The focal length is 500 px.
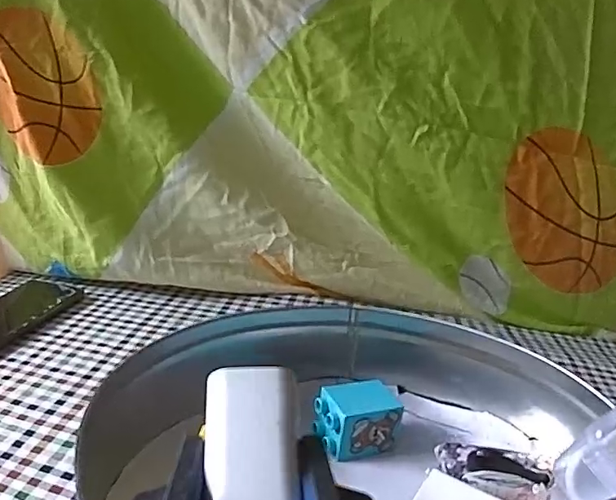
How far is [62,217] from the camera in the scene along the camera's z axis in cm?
44.2

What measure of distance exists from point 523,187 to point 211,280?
0.310m

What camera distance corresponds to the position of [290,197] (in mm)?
462

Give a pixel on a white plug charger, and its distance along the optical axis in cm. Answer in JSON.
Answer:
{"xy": [250, 468], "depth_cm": 9.6}

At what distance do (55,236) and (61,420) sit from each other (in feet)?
0.803

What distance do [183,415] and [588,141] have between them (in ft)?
1.366

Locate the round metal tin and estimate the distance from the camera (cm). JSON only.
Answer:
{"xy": [120, 420], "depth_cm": 21.6}

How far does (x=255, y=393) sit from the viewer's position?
0.362 ft

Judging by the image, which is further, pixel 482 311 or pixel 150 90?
pixel 482 311

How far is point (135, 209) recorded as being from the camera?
1.485 feet

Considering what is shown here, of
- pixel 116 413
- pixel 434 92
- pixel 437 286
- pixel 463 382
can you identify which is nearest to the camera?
pixel 116 413

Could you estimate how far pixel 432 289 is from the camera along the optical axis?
19.21 inches

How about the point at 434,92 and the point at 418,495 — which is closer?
the point at 418,495

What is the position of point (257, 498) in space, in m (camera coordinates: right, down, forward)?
(-0.009, 0.050, 0.091)

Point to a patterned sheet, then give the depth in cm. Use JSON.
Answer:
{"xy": [347, 53], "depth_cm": 40.1}

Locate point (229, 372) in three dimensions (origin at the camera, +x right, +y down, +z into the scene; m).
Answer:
(-0.018, 0.029, 0.114)

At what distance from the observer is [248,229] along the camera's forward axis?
47.0cm

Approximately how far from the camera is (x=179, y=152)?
0.445m

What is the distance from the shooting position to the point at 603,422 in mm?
109

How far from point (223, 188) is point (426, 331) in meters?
0.239

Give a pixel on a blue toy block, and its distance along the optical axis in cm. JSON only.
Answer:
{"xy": [361, 420], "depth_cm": 25.3}

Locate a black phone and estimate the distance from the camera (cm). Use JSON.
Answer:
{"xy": [5, 323], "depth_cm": 36.1}
